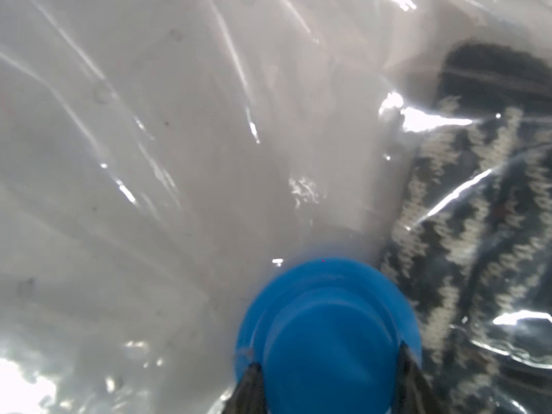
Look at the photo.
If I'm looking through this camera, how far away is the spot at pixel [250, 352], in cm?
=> 9.8 cm.
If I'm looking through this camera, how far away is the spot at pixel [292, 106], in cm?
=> 10.0 cm.
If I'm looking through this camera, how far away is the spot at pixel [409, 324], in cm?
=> 9.3 cm.
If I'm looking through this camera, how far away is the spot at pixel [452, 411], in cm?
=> 10.1 cm.
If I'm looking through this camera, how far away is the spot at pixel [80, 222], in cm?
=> 9.6 cm.
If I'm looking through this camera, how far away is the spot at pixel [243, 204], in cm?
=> 10.2 cm.
